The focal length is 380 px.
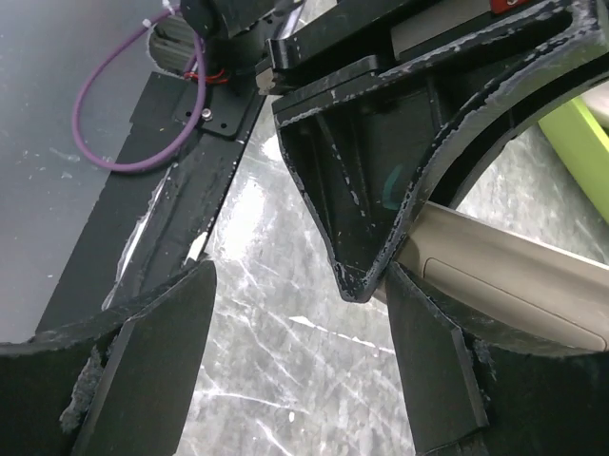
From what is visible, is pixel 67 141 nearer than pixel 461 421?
No

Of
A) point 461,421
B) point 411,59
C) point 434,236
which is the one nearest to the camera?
point 461,421

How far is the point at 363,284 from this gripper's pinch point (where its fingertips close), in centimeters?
2.7

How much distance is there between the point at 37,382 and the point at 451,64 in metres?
0.11

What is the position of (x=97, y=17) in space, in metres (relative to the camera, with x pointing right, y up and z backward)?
(-0.247, 0.241, -0.427)

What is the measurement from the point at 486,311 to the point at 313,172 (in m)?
0.08

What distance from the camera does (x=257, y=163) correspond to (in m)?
0.40

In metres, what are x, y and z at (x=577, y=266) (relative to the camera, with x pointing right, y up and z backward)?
(0.079, -0.012, -0.109)

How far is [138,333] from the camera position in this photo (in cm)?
8.7

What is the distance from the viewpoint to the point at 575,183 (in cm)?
41.2

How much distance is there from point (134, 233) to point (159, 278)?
0.173 feet

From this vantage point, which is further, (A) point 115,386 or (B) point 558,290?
(B) point 558,290

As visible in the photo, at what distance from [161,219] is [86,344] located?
329mm

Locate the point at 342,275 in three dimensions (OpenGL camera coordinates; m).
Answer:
(0.013, -0.021, -0.157)

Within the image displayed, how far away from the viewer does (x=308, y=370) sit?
0.36 m

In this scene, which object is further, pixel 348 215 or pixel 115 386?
pixel 348 215

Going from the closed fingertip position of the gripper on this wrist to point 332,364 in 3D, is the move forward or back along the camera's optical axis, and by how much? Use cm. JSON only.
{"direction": "forward", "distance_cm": 20.9}

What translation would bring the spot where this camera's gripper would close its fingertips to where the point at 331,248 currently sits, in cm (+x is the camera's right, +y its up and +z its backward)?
(1.4, 0.9, -0.8)

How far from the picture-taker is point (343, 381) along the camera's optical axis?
1.164 ft

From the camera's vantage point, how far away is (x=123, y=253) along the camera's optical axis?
36.7cm

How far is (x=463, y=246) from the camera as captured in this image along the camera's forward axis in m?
0.13

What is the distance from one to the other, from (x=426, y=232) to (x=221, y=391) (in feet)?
0.95

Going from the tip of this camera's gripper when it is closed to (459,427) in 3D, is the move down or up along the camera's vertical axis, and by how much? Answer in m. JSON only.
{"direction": "down", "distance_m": 0.021}

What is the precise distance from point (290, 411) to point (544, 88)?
12.96 inches

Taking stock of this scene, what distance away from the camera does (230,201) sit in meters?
0.39

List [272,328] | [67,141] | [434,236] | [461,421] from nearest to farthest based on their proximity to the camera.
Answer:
[461,421] → [434,236] → [272,328] → [67,141]

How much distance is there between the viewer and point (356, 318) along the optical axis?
1.209 feet
